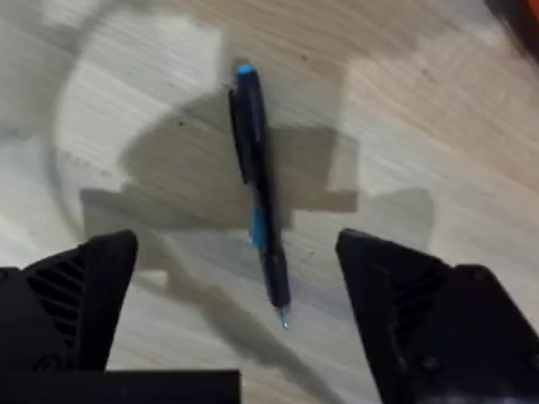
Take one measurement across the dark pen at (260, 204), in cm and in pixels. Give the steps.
Actual size ~ 13.1 cm
Opposite edges: (240, 64), (275, 308)
Size in the image = sqrt((275 - 240)**2 + (308 - 64)**2) = 246 px
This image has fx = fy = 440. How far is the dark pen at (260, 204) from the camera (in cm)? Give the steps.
Distance = focal length * actual size / size in the image = 440 * 13.1 / 246 = 23.4 cm
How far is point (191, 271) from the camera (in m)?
0.249
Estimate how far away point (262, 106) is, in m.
0.208
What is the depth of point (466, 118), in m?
0.211
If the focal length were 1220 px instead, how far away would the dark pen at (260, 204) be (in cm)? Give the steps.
Distance = focal length * actual size / size in the image = 1220 * 13.1 / 246 = 65.0 cm
